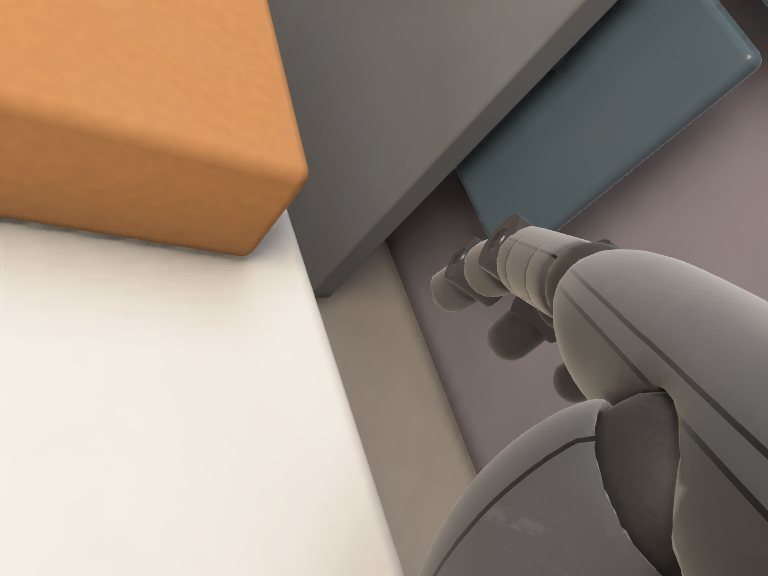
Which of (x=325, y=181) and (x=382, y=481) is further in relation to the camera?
(x=325, y=181)

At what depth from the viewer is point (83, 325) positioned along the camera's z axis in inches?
8.64

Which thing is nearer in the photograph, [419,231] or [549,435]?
[549,435]

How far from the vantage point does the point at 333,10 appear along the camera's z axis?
4.251ft

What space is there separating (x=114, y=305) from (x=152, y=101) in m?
0.069

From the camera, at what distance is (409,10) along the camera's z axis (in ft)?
3.691

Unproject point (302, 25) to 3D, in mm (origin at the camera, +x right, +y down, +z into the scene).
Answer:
(-167, -536, 1379)

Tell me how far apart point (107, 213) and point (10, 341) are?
2.07 inches

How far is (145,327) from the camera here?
0.761ft

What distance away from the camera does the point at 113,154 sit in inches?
8.18

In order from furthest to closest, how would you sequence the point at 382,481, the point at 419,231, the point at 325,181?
1. the point at 419,231
2. the point at 325,181
3. the point at 382,481

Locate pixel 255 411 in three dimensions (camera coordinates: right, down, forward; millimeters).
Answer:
(-45, 44, 239)

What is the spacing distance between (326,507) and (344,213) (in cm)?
103.4

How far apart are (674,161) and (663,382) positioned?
3.534 feet

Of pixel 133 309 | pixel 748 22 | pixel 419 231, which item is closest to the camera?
pixel 133 309

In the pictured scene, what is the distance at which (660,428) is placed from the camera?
80mm

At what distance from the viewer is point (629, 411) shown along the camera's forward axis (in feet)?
0.279

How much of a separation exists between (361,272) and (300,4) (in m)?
0.570

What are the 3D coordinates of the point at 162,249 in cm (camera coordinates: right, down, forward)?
(-8.3, -1.4, 25.4)

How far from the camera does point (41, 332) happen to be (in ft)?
0.689

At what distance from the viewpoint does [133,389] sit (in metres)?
0.217

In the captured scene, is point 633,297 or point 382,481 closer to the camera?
point 633,297

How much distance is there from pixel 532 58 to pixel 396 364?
0.678 metres
